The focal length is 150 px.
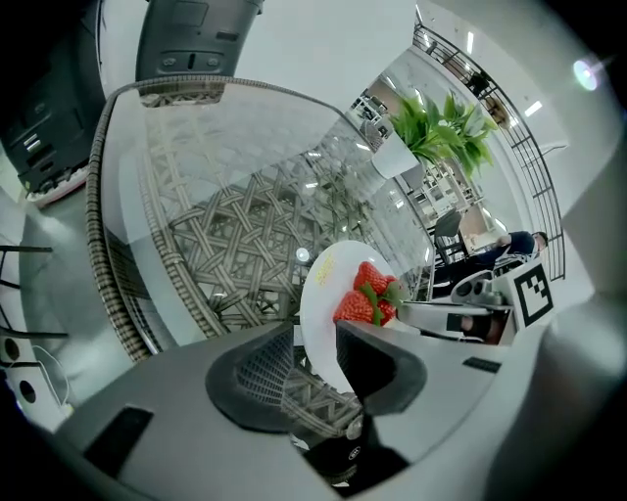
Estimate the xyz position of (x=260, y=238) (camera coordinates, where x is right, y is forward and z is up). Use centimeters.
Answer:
(-5.1, 13.1, 1.1)

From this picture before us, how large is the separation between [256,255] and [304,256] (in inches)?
1.92

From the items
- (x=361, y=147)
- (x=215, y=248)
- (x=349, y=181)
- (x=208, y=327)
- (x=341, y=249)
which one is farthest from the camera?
(x=361, y=147)

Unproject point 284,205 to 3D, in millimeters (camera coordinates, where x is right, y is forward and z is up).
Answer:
(-34, 159, 49)

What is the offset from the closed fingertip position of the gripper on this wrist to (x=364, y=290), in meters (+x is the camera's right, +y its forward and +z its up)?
(0.041, 0.031, 0.013)

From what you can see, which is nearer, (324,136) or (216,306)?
(216,306)

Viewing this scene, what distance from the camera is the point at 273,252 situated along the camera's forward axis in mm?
134

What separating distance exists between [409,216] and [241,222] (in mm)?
436

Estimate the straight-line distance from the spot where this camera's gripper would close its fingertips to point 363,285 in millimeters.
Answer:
55

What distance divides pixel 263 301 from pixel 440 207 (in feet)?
14.931

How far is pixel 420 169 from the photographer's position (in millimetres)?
961

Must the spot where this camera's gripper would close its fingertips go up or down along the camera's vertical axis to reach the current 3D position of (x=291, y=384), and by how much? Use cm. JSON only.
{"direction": "down", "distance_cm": 5.7}

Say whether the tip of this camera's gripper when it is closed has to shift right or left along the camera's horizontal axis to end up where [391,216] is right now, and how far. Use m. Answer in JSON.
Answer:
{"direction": "right", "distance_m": 0.165}

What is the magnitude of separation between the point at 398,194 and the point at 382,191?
0.360 ft

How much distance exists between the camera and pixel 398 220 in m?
0.328

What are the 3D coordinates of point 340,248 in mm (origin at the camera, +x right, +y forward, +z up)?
(25, 148, 2)

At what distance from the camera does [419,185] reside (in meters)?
1.090

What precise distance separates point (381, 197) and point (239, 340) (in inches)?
14.19

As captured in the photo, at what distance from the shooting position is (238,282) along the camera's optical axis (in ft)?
0.353

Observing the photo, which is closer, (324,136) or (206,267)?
(206,267)

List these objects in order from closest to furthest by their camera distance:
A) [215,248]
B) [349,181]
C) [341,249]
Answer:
[215,248] → [341,249] → [349,181]

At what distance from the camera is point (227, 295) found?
100 millimetres

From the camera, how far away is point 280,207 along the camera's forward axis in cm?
15.5

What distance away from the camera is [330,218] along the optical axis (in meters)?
0.194

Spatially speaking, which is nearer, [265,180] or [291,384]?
[291,384]

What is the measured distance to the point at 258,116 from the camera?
0.183m

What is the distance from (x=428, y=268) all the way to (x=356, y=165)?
32.6 cm
